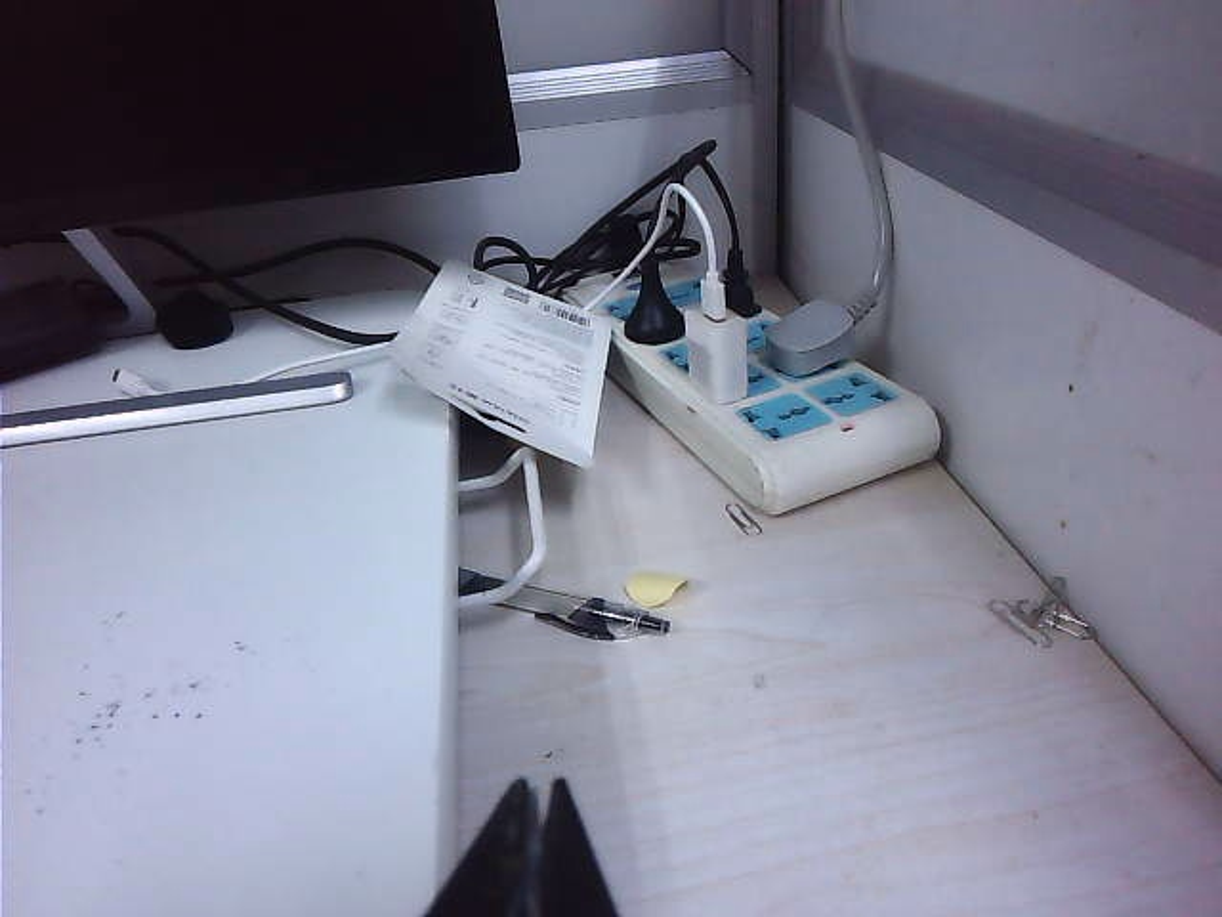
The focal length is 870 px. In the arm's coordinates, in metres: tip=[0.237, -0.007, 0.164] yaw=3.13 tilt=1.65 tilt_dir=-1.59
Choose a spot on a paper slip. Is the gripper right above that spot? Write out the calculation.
Paper slip: pixel (506, 352)
Where the gripper would land: below the image
Gap right in the image ~ -0.063 m
Gap up in the image ~ 0.338 m
Image right, in the arm's axes = (cos(yaw), sin(yaw)) = (cos(3.13), sin(3.13)) = (-1.000, 0.012)
Image up, in the arm's axes = (-sin(yaw), cos(yaw)) = (-0.012, -1.000)
Move = gap right * image right + gap up * image up = -0.063 * (-1.000, 0.012) + 0.338 * (-0.012, -1.000) = (0.059, -0.339) m
Goal = tip + move = (0.237, -0.007) + (0.059, -0.339) = (0.296, -0.346) m
Distance to move = sqrt(0.059**2 + (-0.339)**2) = 0.344 m
Lined up (within 0.02 m)? 0.344 >= 0.02, so no
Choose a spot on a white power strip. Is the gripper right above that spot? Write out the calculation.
White power strip: pixel (783, 402)
Where the gripper would land: below the image
Gap right in the image ~ 0.075 m
Gap up in the image ~ 0.350 m
Image right, in the arm's axes = (cos(yaw), sin(yaw)) = (cos(3.13), sin(3.13)) = (-1.000, 0.012)
Image up, in the arm's axes = (-sin(yaw), cos(yaw)) = (-0.012, -1.000)
Move = gap right * image right + gap up * image up = 0.075 * (-1.000, 0.012) + 0.350 * (-0.012, -1.000) = (-0.079, -0.349) m
Goal = tip + move = (0.237, -0.007) + (-0.079, -0.349) = (0.158, -0.356) m
Distance to move = sqrt((-0.079)**2 + (-0.349)**2) = 0.358 m
Lined up (within 0.02 m)? 0.358 >= 0.02, so no
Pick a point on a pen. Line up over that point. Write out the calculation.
Pen: pixel (571, 610)
Where the gripper would land: below the image
Gap right in the image ~ -0.035 m
Gap up in the image ~ 0.243 m
Image right, in the arm's axes = (cos(yaw), sin(yaw)) = (cos(3.13), sin(3.13)) = (-1.000, 0.012)
Image up, in the arm's axes = (-sin(yaw), cos(yaw)) = (-0.012, -1.000)
Move = gap right * image right + gap up * image up = -0.035 * (-1.000, 0.012) + 0.243 * (-0.012, -1.000) = (0.032, -0.243) m
Goal = tip + move = (0.237, -0.007) + (0.032, -0.243) = (0.269, -0.250) m
Distance to move = sqrt(0.032**2 + (-0.243)**2) = 0.245 m
Lined up already (within 0.02 m)? 0.245 >= 0.02, so no
